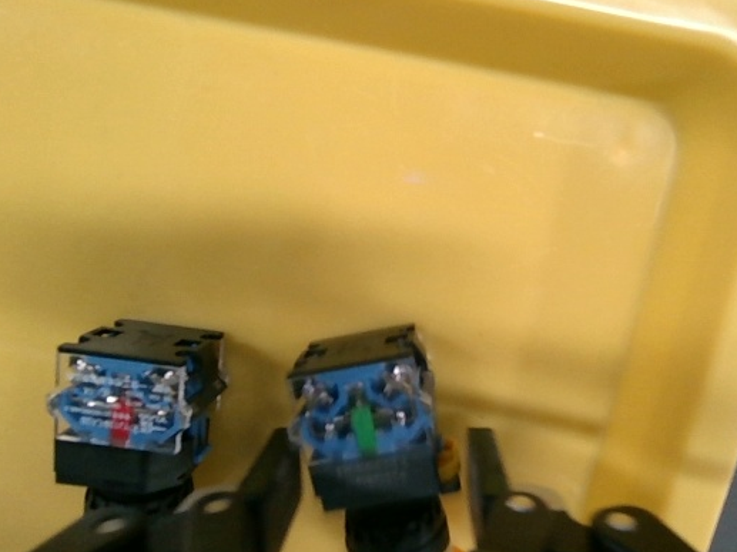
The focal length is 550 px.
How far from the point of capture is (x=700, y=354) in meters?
0.136

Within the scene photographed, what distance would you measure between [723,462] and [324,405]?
0.343 ft

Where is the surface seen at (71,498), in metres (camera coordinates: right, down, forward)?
(-0.097, 0.073, 0.188)

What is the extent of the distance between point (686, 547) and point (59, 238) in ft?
0.577

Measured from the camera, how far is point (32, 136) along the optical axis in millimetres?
162

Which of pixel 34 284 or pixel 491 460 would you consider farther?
pixel 34 284

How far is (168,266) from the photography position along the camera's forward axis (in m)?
0.167

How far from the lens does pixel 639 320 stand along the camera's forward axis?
0.156 meters

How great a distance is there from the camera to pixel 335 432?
0.458ft

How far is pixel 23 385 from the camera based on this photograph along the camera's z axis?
7.09 inches

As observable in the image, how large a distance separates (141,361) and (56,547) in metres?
0.047

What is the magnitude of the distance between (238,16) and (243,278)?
0.072 metres

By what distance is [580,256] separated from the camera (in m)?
0.154

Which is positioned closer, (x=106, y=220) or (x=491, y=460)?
(x=491, y=460)

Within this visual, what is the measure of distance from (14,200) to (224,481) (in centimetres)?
10.6

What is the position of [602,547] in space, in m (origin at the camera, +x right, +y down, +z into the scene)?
(0.044, 0.051, 0.100)

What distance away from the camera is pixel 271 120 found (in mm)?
154

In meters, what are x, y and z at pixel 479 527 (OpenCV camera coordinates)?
(0.025, 0.057, 0.123)

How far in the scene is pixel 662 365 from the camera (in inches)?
5.86

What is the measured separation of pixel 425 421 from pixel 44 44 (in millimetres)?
144

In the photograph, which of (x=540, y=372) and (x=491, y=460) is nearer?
(x=491, y=460)
